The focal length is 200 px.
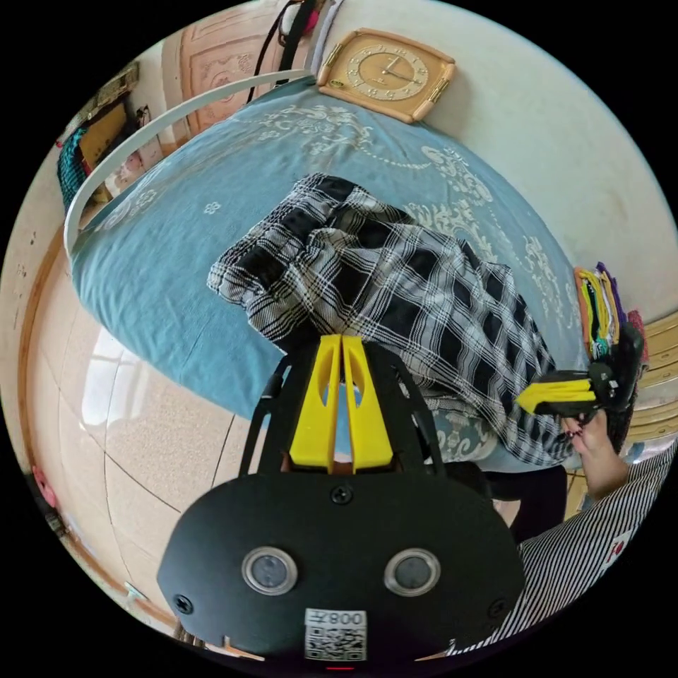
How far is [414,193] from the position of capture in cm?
31.3

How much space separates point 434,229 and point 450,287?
13.1 cm

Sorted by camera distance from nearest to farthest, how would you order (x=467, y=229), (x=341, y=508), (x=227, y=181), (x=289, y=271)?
(x=341, y=508)
(x=289, y=271)
(x=227, y=181)
(x=467, y=229)

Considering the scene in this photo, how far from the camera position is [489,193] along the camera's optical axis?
0.417 meters

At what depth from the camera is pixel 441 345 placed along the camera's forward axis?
0.759ft

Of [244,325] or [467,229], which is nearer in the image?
[244,325]

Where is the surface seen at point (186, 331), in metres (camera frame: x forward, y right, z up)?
(0.181, -0.172, 0.014)

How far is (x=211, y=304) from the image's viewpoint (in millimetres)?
192

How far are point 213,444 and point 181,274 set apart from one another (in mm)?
807

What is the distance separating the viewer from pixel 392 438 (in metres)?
0.067

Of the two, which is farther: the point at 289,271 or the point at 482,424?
the point at 482,424

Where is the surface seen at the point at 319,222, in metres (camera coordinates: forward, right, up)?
(0.196, -0.024, 0.135)

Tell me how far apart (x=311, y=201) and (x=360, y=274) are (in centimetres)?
10.5

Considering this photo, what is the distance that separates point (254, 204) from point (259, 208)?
0.51 inches

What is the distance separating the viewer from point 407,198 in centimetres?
30.5

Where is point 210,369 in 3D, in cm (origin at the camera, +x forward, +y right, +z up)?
(18.5, -14.0, -2.7)

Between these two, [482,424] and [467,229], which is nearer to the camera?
[482,424]

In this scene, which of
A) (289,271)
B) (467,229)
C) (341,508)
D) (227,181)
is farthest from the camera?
(467,229)

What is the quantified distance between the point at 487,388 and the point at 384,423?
282 mm

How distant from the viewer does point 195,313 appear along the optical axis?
186 mm

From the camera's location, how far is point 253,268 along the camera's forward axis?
0.147 meters

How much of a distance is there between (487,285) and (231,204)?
1.445 feet

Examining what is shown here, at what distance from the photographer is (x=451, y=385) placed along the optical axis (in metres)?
0.227
